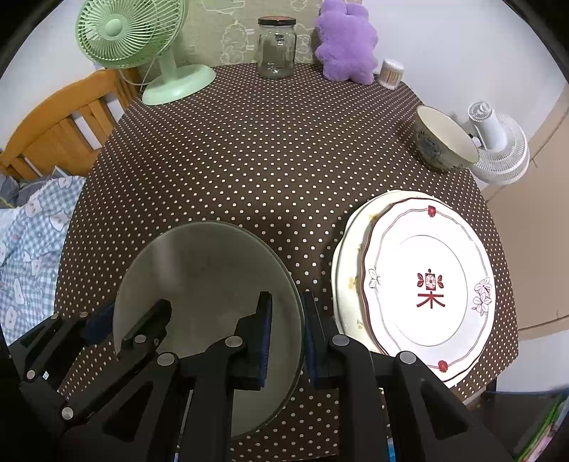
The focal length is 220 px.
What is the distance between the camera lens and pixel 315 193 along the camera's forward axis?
24.2 centimetres

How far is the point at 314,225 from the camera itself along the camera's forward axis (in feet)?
0.74

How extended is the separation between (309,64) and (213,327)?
56.5 centimetres

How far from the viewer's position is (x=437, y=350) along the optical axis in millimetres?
146

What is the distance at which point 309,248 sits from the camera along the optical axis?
21.6cm

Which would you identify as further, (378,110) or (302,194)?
(378,110)

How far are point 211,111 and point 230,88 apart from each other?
86 millimetres

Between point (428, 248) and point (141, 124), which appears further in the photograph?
point (141, 124)

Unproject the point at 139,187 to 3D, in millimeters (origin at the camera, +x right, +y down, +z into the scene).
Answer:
(-189, -74, 239)

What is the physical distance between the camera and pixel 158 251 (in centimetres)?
12.6

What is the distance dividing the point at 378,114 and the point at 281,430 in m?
0.48

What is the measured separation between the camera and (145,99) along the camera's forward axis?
1.051 feet

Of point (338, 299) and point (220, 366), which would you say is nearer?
point (220, 366)

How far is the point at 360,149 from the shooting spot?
278mm

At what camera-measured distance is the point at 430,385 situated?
4.8 cm

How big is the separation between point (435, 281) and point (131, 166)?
0.41 metres

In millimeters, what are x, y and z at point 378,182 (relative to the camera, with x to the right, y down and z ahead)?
(123, -77, 255)
